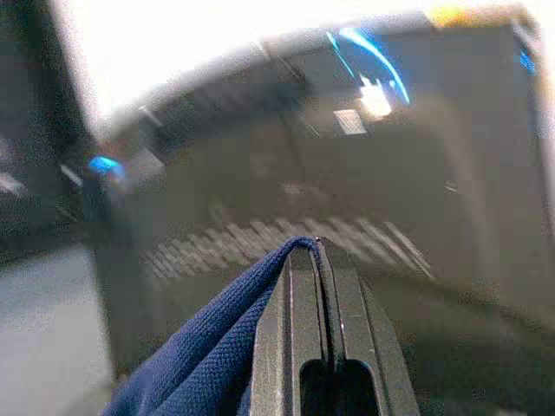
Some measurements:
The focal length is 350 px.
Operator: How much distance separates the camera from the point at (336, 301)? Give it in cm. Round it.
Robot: 8 centimetres
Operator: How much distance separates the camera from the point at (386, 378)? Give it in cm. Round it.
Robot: 6 centimetres
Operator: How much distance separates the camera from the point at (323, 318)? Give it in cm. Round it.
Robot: 7 centimetres
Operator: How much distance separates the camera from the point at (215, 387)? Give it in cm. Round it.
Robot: 8 centimetres
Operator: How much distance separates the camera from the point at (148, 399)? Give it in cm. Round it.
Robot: 10 centimetres
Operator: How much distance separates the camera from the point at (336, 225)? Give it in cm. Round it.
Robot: 26 centimetres
